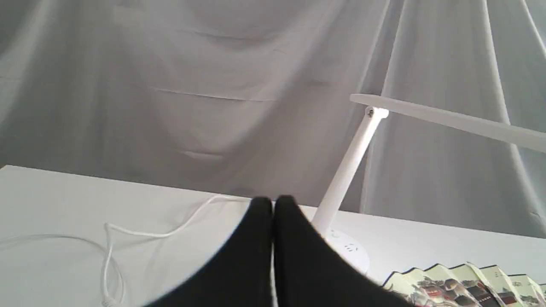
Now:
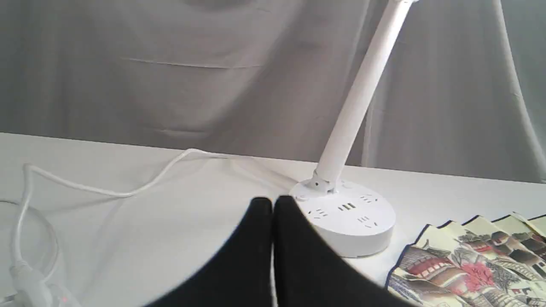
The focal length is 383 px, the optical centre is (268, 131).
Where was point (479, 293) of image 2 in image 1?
out of view
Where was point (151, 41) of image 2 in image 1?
[179, 74]
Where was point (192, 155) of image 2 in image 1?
[215, 200]
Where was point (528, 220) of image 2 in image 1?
[479, 269]
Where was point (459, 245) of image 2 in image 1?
[414, 291]
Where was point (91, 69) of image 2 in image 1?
[125, 97]
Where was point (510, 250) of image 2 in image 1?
[456, 295]
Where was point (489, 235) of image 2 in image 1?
[443, 281]
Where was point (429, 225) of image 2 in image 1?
[395, 272]
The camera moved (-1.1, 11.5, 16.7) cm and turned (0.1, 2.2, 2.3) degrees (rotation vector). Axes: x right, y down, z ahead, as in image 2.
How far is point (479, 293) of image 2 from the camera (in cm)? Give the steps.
Match in image 1: out of view, so can't triangulate
Estimated depth ≈ 42.7 cm
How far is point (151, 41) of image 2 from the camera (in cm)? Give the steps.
Match in image 1: (179, 74)
Lens distortion: small
Without the rotation = (179, 74) rotated by (-0.1, -2.2, -2.3) degrees = (161, 78)
Disparity in y = 78 - 41 = 37 px
Pixels from centre = 78 - 131 = -53 px
Depth = (focal length × move down - pixels from centre × move ahead) / disparity = (383 × 11.5 - (-53) × 16.7) / 37 = (4404.5 - (-885.1)) / 37 = 5289.6 / 37 = 143.0 cm
